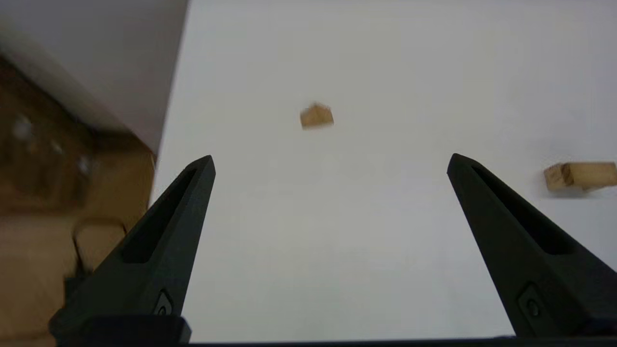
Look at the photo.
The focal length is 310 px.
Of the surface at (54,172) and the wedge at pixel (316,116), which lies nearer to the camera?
wedge at pixel (316,116)

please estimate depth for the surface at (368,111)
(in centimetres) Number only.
48

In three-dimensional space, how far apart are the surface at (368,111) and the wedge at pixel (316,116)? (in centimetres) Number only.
8

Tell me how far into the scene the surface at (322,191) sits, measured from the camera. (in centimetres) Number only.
43

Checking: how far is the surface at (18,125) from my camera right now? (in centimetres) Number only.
90

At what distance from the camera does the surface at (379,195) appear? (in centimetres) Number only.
43

